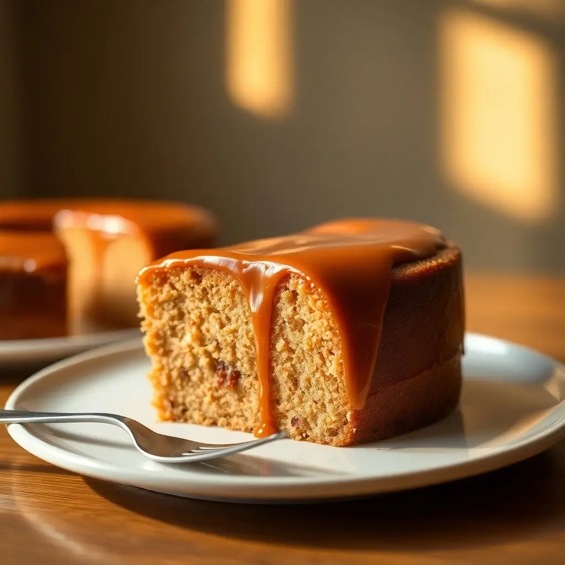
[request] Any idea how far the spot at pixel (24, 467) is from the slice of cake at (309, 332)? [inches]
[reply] ~3.9 in.
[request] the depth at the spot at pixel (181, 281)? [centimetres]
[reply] ~41.6 cm.
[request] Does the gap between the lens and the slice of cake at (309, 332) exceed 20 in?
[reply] No.
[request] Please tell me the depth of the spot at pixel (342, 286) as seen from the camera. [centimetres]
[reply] ~37.9 cm.
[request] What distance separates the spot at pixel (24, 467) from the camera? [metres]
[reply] ~0.377 m.
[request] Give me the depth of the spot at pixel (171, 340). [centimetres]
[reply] ~42.4 cm.
